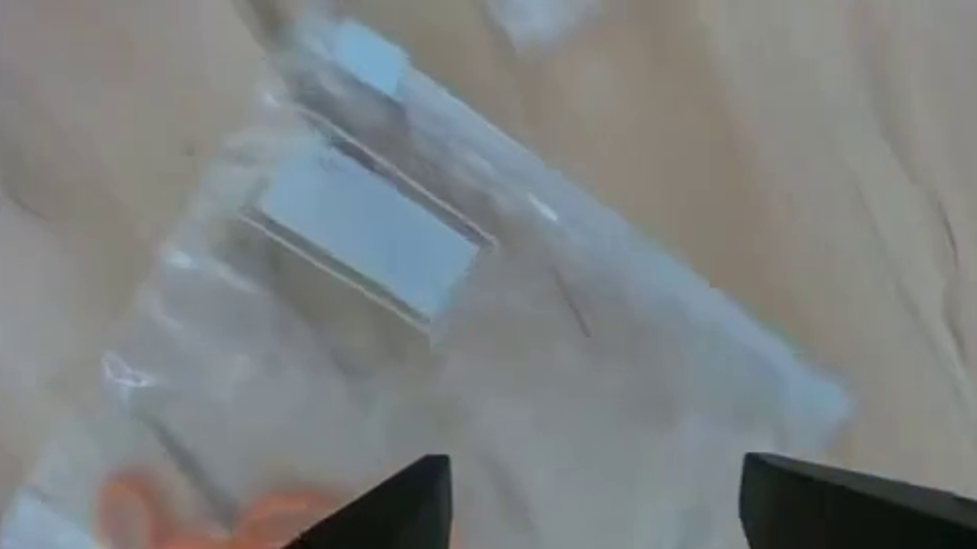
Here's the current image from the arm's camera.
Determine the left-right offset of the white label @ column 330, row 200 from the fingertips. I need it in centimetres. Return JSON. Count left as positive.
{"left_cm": 5.7}
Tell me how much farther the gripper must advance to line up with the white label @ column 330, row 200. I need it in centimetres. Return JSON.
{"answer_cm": 6.1}
